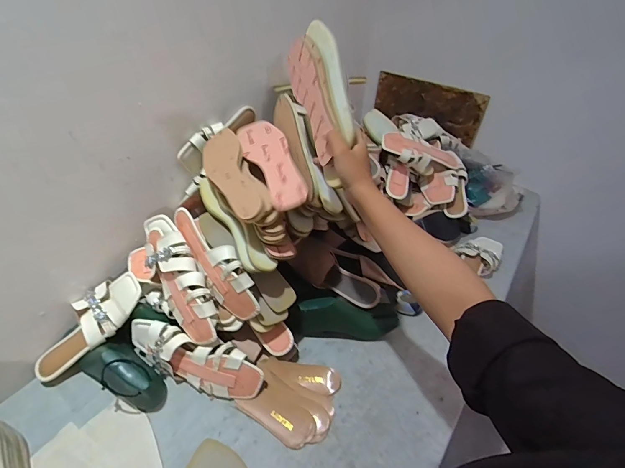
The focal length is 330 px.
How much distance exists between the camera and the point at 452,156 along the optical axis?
89.7 centimetres

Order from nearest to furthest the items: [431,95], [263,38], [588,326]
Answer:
1. [263,38]
2. [431,95]
3. [588,326]

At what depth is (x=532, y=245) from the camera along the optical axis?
1.17 m

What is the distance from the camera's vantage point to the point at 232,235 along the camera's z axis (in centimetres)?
62.8

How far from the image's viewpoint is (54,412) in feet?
1.97

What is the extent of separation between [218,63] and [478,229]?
785 mm

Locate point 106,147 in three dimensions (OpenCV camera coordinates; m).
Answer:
(-0.356, -0.150, 0.574)

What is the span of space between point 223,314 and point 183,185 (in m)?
0.30

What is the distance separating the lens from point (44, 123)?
487mm

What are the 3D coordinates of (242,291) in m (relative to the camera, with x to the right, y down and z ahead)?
(-0.124, 0.103, 0.593)

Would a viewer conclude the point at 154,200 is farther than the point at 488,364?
Yes

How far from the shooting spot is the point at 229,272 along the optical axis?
59.0 centimetres

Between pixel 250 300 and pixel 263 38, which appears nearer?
pixel 250 300

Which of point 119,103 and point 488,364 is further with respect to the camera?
point 119,103

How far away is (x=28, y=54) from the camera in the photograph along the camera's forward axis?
1.467 feet

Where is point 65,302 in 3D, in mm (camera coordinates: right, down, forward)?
(-472, 131, 635)

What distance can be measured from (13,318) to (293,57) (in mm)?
659

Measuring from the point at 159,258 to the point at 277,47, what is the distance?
0.55m

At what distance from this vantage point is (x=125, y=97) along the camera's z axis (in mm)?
574

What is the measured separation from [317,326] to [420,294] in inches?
14.02

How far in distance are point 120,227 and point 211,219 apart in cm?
18.5

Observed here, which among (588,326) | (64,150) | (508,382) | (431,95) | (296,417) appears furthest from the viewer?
(588,326)

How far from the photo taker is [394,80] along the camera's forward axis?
1.12 meters
